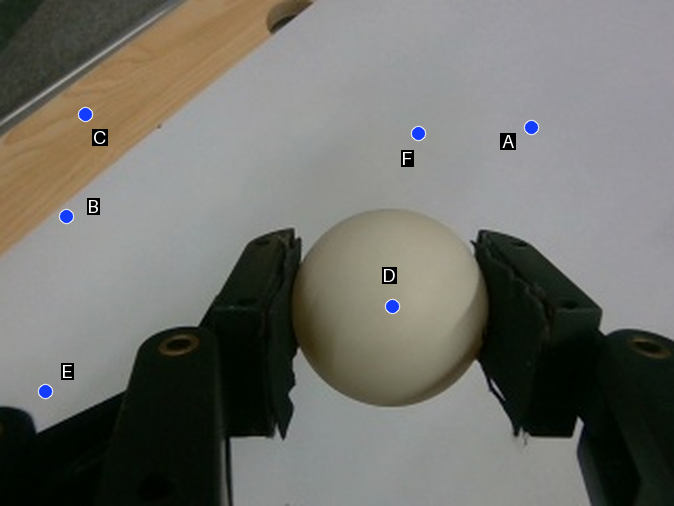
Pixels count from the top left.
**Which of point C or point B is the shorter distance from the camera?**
Point B.

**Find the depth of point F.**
~32.6 cm.

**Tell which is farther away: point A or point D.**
Point A.

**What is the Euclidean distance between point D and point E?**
~26.3 cm.

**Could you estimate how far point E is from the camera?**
~26.4 cm.

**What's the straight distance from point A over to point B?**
~32.8 cm.

